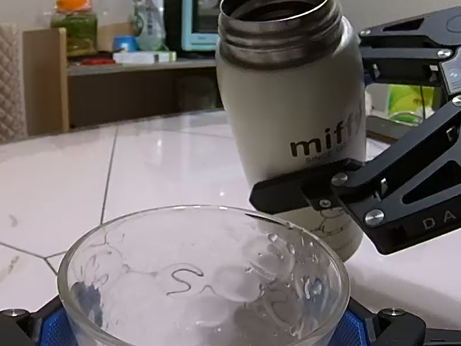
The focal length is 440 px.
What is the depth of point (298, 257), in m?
0.125
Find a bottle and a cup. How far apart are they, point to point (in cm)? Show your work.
Bottle: pixel (289, 61), depth: about 15.3 cm
Cup: pixel (193, 306), depth: about 13.4 cm
Offset in the image plane: about 9.0 cm
Depth offset = 15.3 - 13.4 = 1.9 cm
Distance = sqrt(offset in the image plane^2 + depth offset^2) = sqrt(9.0^2 + 1.9^2) = 9.2 cm
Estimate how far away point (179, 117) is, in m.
0.733
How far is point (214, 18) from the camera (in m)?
1.305
